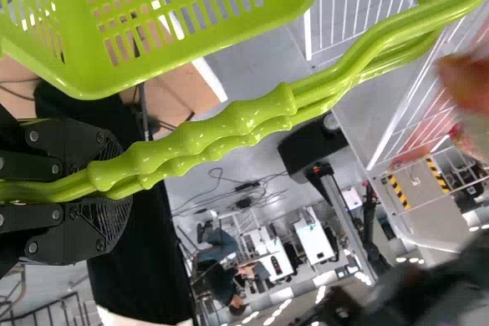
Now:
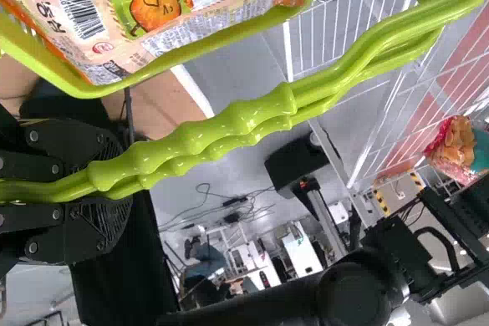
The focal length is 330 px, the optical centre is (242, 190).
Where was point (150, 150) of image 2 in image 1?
moved
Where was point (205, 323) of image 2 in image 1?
moved
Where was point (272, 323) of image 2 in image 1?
moved
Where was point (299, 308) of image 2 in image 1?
moved
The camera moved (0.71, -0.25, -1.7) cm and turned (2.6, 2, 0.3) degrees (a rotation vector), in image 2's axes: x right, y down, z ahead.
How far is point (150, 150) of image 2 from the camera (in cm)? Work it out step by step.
In image 1: it moved, so can't triangulate
Depth by eye: about 14.4 cm
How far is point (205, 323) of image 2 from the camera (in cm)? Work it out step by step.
In image 1: it moved, so can't triangulate
Depth by eye: about 32.9 cm
